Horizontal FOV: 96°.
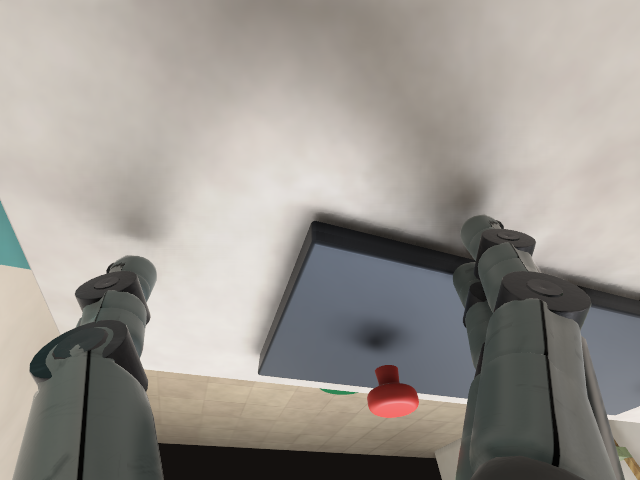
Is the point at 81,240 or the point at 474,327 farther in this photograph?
the point at 81,240

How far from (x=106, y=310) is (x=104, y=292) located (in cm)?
1.3

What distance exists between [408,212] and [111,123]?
122 millimetres

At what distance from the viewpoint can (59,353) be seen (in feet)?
0.226

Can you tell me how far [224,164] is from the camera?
0.114 metres

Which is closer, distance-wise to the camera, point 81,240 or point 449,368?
point 81,240

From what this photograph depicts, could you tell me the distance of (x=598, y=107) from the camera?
104 mm

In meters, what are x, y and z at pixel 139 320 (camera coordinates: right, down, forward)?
(-0.058, 0.026, 0.092)

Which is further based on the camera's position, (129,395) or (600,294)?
(600,294)

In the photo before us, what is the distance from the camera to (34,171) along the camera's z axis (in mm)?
113

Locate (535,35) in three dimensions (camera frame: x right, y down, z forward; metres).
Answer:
(0.067, -0.064, 0.090)

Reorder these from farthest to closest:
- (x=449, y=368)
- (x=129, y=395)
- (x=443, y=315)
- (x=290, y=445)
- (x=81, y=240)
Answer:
1. (x=290, y=445)
2. (x=449, y=368)
3. (x=443, y=315)
4. (x=81, y=240)
5. (x=129, y=395)

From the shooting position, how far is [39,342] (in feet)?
4.655

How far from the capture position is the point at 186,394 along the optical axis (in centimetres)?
234.9

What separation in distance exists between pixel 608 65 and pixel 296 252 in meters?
0.135

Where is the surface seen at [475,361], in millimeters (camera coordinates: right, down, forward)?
(49, 38, 91)

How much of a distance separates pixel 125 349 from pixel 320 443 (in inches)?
157.66

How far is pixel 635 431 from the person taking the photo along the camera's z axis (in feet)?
6.908

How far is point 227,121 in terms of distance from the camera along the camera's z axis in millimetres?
103

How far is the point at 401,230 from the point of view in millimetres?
139

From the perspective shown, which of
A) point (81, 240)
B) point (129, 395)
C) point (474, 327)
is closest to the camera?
point (129, 395)

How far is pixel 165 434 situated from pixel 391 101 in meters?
3.872

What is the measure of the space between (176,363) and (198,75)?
203 mm
